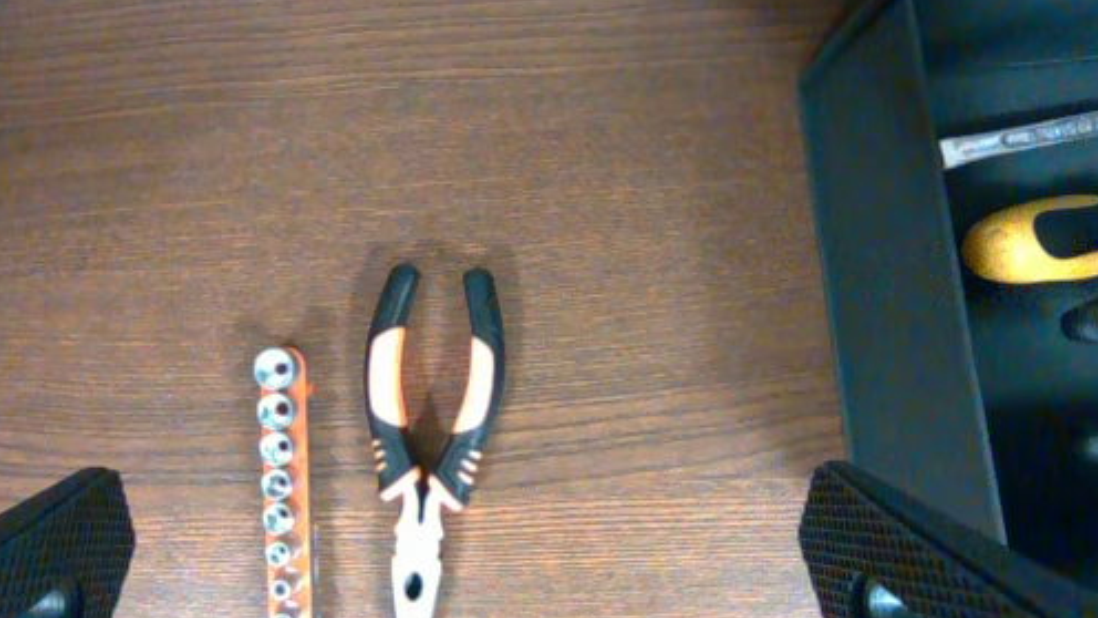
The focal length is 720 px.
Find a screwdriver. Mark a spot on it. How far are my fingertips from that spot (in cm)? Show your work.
Where the fingertips would meet: at (462, 504), depth ≈ 9.5 cm
Screwdriver: at (1061, 238), depth ≈ 24.9 cm
Forward = object depth − fingertip depth = 24.9 − 9.5 = 15.4 cm
Right of the fingertips ≈ 20.8 cm
Down from the fingertips ≈ -3.8 cm
Distance = √(forward² + right² + down²) = √(15.4² + 20.8² + (-3.8)²) = 26.2 cm
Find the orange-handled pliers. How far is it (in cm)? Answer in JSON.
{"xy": [432, 488], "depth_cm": 27.0}
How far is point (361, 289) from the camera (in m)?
0.301
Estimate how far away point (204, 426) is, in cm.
29.7
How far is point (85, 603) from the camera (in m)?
0.085
